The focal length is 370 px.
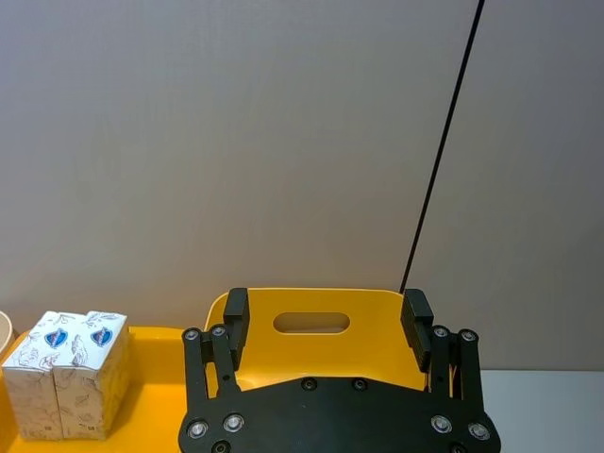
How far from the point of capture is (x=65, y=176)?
11.88 inches

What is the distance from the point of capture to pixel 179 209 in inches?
12.76

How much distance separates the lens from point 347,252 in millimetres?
357

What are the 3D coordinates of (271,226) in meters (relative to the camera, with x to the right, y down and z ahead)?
(-0.029, 0.000, 0.337)

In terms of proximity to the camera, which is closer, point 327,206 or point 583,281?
point 327,206

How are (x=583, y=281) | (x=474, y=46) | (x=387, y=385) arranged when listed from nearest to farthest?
(x=387, y=385) < (x=474, y=46) < (x=583, y=281)

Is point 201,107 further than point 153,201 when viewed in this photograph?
No

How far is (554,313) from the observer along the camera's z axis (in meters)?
0.415

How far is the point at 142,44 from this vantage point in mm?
256

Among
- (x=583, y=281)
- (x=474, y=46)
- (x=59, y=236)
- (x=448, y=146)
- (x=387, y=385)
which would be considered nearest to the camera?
(x=387, y=385)

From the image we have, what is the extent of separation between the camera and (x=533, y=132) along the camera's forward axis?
305mm

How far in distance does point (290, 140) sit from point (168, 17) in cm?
11.9

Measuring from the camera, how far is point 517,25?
0.263 metres

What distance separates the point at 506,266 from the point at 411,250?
10.4 centimetres

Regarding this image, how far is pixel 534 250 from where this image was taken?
368mm

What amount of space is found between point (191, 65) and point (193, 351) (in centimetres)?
21.0

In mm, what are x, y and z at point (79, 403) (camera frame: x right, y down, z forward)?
(-186, 147, 305)

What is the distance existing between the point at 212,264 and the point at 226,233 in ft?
0.126

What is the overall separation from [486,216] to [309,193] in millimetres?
169

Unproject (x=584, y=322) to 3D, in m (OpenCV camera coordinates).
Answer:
(0.326, 0.111, 0.425)

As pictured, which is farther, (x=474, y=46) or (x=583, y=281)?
(x=583, y=281)

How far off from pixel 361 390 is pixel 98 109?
273 mm

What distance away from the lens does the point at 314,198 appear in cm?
32.6
